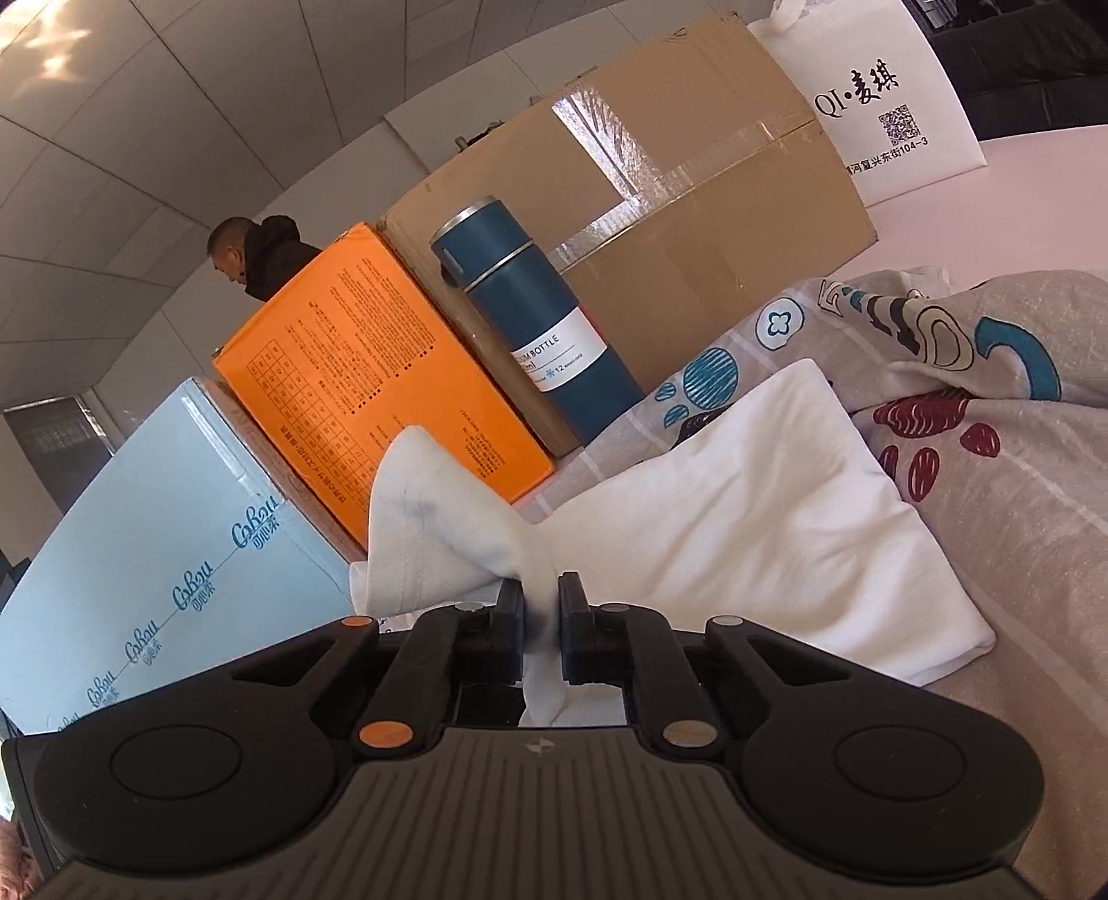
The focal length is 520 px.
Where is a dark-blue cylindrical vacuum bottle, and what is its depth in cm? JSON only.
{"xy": [483, 248], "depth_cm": 34.4}
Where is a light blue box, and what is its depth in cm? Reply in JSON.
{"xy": [186, 561], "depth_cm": 37.8}
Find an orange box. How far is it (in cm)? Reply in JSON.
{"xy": [347, 357], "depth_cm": 43.4}
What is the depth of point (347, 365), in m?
0.437
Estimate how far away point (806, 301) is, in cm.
27.7
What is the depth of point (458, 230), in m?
0.339
